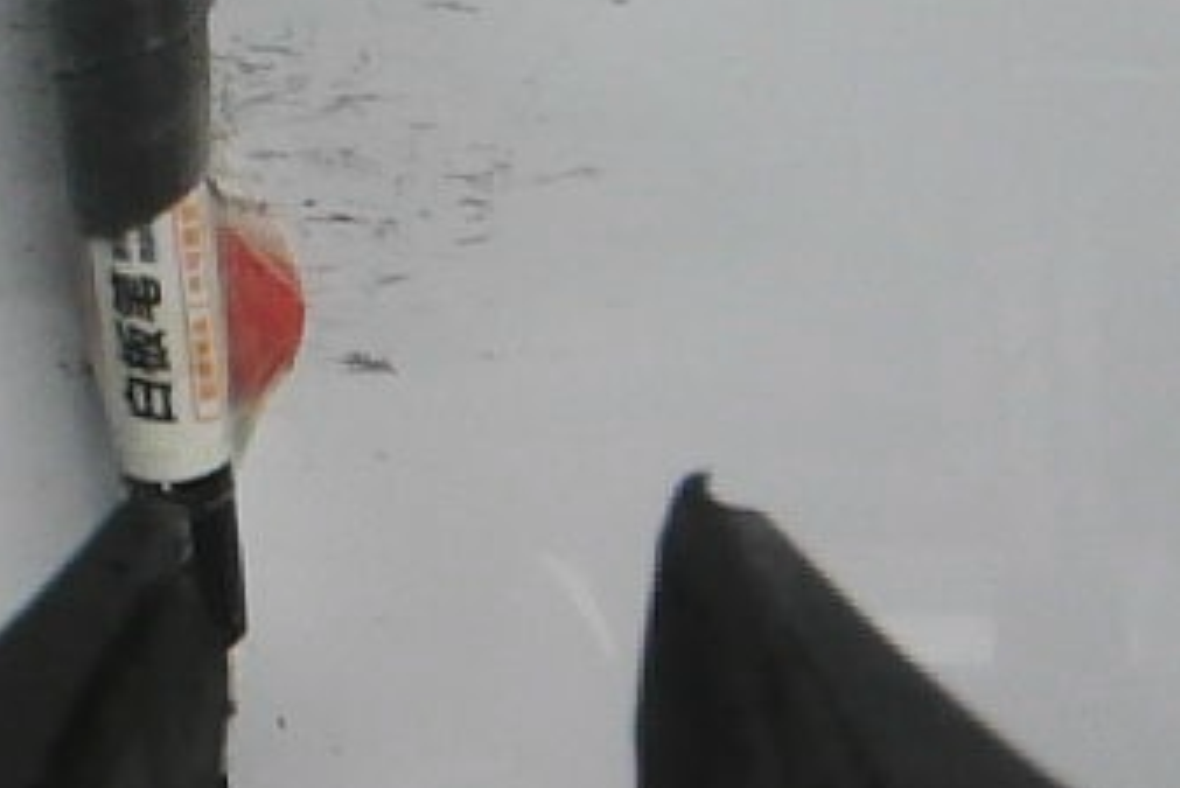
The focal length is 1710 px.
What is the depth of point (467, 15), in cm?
22.9
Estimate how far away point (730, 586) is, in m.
0.104
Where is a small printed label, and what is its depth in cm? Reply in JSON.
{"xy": [162, 316], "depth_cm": 21.5}
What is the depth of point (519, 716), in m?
0.276
